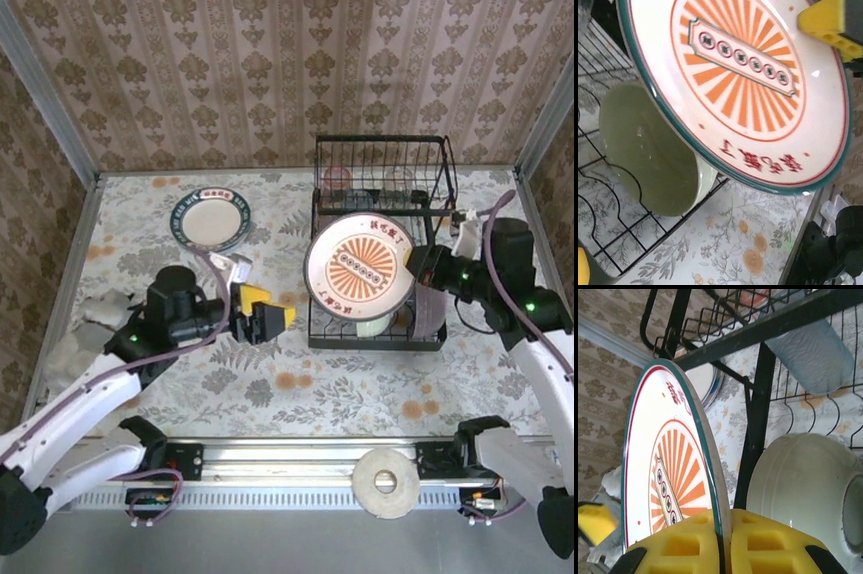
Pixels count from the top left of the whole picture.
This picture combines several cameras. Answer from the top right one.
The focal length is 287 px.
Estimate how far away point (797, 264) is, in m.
0.477
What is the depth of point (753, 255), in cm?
44.0
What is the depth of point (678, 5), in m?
0.169
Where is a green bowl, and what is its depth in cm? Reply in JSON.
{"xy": [648, 161], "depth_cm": 35.7}
